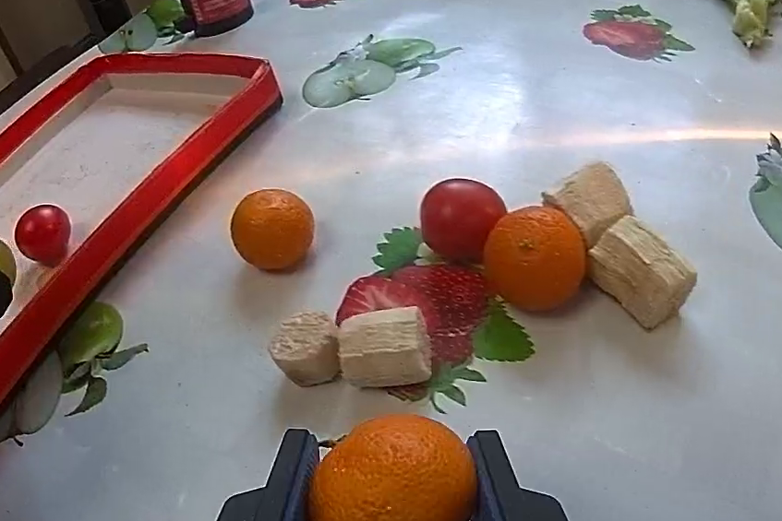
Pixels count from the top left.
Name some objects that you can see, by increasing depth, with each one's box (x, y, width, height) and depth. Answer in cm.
- beige cut food chunk: [338, 307, 94, 80]; 18.0 cm
- beige cut food chunk: [588, 215, 109, 114]; 18.4 cm
- beige cut food chunk: [269, 311, 71, 75]; 18.9 cm
- beige cut food chunk: [542, 161, 90, 87]; 20.1 cm
- red tomato: [420, 179, 87, 83]; 21.0 cm
- red tomato: [14, 204, 57, 62]; 25.9 cm

